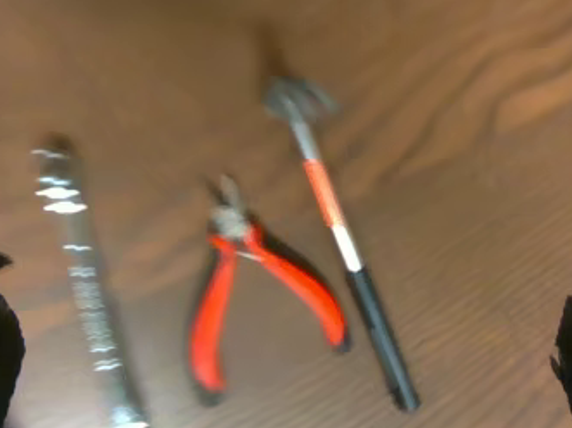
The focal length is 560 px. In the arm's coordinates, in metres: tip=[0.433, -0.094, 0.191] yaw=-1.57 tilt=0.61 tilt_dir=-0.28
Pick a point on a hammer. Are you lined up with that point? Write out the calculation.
Hammer: pixel (298, 102)
Where the gripper would land if lowered vertically: (211, 262)
Offset right in the image ≈ 0.044 m
Offset up in the image ≈ 0.085 m
Image right, in the arm's axes = (cos(yaw), sin(yaw)) = (cos(-1.57), sin(-1.57)) = (0.001, -1.000)
Image up, in the arm's axes = (-sin(yaw), cos(yaw)) = (1.000, 0.001)
Move = offset right * image right + offset up * image up = 0.044 * (0.001, -1.000) + 0.085 * (1.000, 0.001) = (0.085, -0.044) m
New position = tip + move = (0.433, -0.094) + (0.085, -0.044) = (0.518, -0.138) m
Distance to move = sqrt(0.085^2 + (-0.044)^2) = 0.096 m
Lined up (within 0.02 m)? 0.096 >= 0.02, so no
